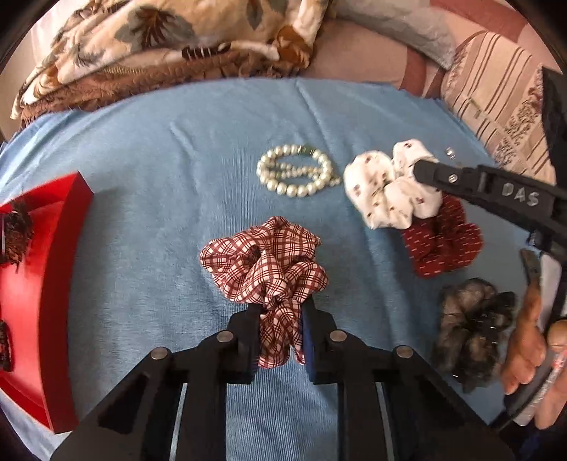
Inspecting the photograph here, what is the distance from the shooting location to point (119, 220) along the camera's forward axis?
0.16m

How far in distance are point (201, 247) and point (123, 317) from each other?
0.09 meters

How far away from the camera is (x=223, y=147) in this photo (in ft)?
0.70

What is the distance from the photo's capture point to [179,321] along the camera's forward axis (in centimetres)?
13.1

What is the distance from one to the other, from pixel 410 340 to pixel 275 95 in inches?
13.77

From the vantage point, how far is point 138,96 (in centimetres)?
27.2

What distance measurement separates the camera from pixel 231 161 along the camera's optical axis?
8.03 inches

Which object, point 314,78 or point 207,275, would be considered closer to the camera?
point 207,275

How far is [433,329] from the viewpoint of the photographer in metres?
0.14

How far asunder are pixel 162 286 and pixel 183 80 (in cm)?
37.4

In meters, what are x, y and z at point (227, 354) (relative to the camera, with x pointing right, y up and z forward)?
(-0.020, -0.043, 0.071)

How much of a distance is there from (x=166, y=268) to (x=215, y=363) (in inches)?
4.33

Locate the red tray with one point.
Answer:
[43, 284]

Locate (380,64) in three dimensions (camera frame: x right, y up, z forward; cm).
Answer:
(22.9, 40.4, 34.7)

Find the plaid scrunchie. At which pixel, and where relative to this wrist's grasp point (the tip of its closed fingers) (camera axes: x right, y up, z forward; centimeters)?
[262, 262], offset (-0.9, 2.2, -2.1)

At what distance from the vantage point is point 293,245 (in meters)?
0.12

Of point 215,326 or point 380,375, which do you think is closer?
point 380,375

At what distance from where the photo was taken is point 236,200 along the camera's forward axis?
0.601 feet

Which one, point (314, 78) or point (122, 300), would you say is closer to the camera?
point (122, 300)

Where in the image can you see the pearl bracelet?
(294,170)
